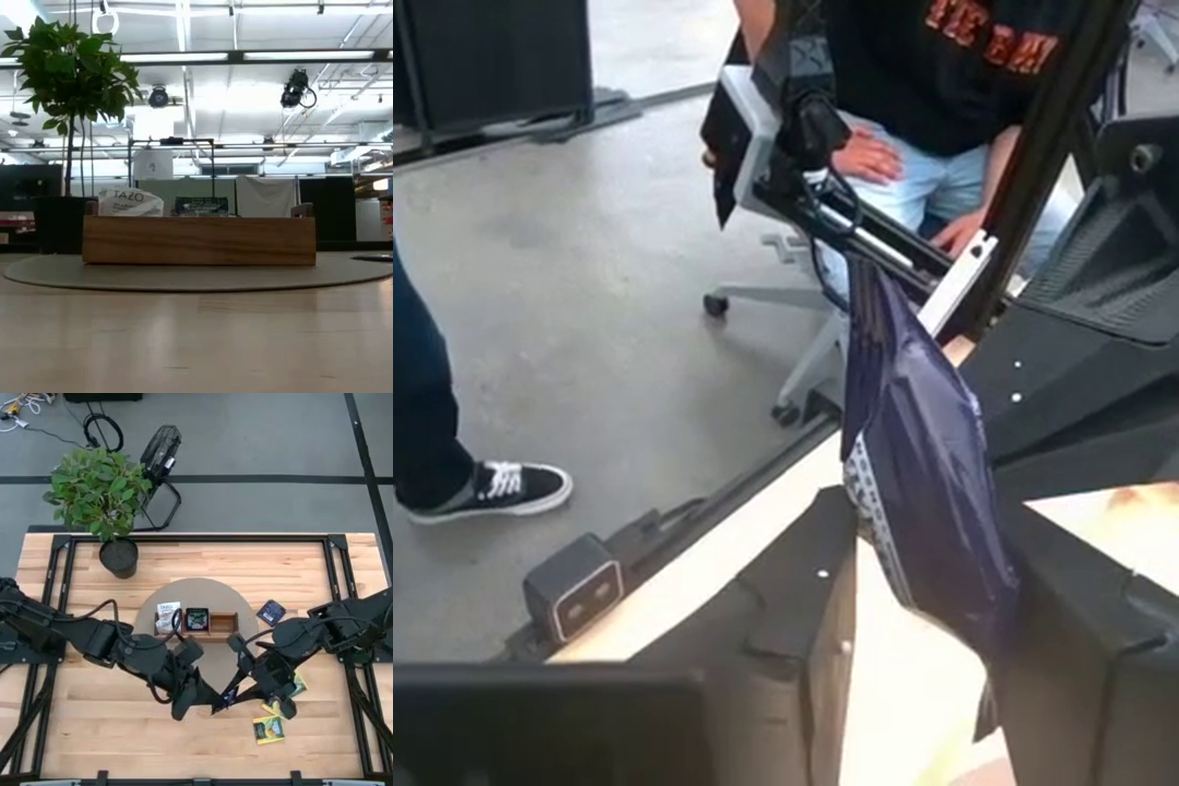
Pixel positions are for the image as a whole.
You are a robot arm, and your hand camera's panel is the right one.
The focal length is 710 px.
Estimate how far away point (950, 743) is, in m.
0.417
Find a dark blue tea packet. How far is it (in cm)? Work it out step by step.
Location: (926, 446)
Opposite edges: (844, 476), (984, 443)
Apparent span = sqrt((984 - 844)**2 + (476 - 443)**2) = 144 px
Actual span ~ 1.9 cm
Depth = focal length * actual span / apparent span = 710 * 1.9 / 144 = 9.4 cm
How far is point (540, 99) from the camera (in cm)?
224.8
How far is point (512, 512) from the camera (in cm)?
135.8
